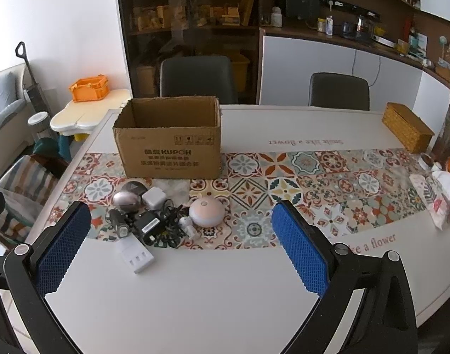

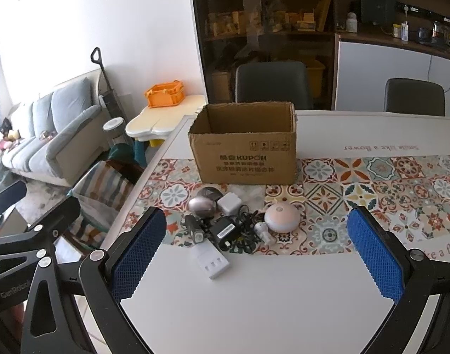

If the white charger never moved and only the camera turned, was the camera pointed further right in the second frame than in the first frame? no
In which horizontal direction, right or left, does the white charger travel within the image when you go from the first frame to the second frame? right
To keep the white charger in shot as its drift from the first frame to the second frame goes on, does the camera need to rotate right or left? right
